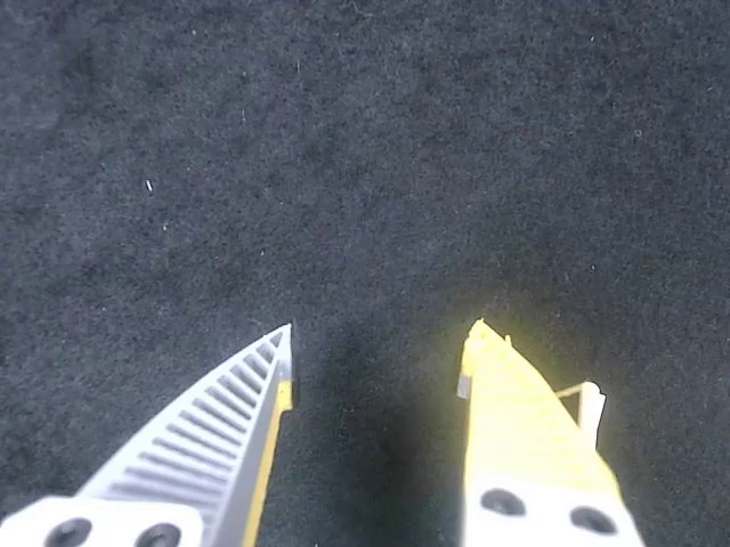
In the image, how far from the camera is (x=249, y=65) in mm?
158

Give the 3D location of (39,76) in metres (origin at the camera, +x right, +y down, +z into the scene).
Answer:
(-0.090, -0.054, 0.148)

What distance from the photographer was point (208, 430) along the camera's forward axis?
0.307 ft

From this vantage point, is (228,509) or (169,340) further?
(169,340)

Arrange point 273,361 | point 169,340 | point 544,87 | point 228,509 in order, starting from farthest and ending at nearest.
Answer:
point 544,87 → point 169,340 → point 273,361 → point 228,509

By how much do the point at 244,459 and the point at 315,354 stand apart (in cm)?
6.9

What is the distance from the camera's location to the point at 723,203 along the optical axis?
0.584 ft

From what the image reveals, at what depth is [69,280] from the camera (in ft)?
0.48

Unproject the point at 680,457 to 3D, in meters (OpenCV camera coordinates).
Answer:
(0.108, 0.063, 0.170)

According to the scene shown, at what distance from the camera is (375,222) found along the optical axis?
16.1 centimetres

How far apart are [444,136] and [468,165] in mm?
12

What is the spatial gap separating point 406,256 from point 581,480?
91 millimetres

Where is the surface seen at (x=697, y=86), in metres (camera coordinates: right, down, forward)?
(0.119, -0.063, 0.179)

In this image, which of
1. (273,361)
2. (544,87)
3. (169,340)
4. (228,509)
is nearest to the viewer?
(228,509)

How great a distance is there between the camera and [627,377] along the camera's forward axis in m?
0.17

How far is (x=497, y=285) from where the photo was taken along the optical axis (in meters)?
0.17

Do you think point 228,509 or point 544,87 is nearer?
point 228,509

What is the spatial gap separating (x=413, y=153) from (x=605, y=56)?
0.246ft

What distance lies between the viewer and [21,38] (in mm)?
148

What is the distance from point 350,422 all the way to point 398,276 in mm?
47

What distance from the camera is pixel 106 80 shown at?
0.15 meters

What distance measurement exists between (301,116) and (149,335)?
0.259 feet
